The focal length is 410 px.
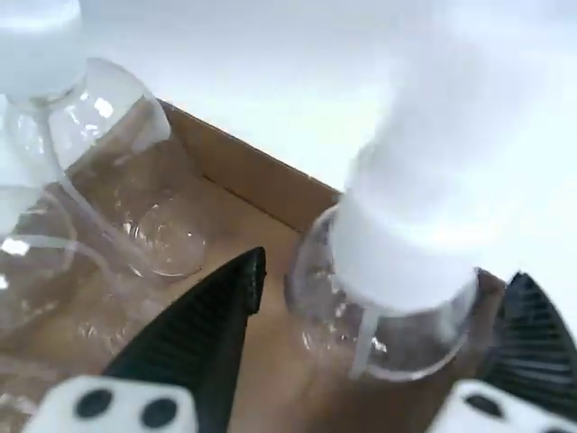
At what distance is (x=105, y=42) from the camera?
0.279 metres

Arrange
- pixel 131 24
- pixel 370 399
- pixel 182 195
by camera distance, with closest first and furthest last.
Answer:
pixel 370 399
pixel 182 195
pixel 131 24

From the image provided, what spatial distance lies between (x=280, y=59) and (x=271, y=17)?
0.135 ft

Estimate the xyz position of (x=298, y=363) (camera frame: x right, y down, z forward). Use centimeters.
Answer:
(0.1, 6.5, 18.0)

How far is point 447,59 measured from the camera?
255 millimetres

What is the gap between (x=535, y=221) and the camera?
0.201 metres

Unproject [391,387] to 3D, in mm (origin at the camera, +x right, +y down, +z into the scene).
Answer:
(40, 72, 172)

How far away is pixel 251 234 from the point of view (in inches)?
8.30

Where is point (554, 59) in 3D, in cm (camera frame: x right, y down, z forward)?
(15.9, -9.7, 25.2)

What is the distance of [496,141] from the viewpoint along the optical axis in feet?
0.738

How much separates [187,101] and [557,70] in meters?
0.227

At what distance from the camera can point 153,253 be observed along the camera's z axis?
8.07 inches

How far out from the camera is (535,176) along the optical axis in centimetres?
21.3

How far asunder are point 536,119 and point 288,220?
0.503 ft

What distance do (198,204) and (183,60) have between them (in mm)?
108

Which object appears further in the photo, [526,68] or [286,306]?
[526,68]

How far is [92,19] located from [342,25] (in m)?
0.179

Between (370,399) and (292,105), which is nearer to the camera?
(370,399)

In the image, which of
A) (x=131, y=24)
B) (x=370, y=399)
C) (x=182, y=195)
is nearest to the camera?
(x=370, y=399)

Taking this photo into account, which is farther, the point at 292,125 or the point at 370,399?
the point at 292,125

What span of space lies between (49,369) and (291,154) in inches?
6.07

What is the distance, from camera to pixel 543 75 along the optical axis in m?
0.247

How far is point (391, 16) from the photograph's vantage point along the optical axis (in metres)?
0.274
